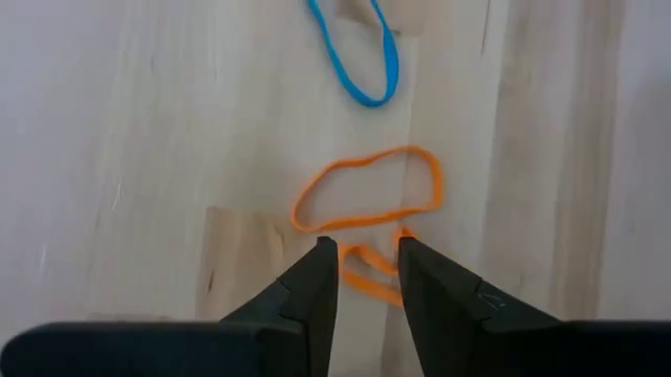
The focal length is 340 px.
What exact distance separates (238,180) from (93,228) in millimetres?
59

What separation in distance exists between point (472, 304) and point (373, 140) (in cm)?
10.5

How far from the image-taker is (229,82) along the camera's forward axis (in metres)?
0.144

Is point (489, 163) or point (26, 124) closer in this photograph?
point (26, 124)

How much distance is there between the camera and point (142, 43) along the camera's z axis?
137mm

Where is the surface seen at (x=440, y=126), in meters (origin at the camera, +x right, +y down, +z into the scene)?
(0.050, -0.032, 0.166)

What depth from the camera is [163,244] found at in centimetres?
14.0

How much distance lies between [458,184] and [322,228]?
0.071 metres

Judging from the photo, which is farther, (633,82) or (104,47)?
(633,82)

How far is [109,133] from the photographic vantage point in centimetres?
13.5

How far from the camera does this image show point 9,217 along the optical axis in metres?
0.128

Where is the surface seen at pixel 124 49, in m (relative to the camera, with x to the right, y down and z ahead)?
(-0.086, -0.057, 0.135)

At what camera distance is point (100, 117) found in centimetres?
13.4

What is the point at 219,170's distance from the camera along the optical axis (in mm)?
144

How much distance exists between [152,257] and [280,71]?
0.312 feet

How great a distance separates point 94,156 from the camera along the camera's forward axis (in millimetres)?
134
